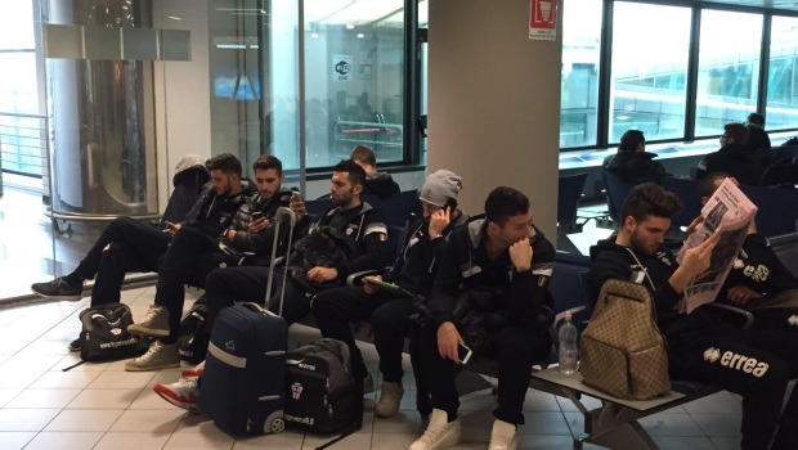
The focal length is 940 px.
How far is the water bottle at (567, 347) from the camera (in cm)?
394.9
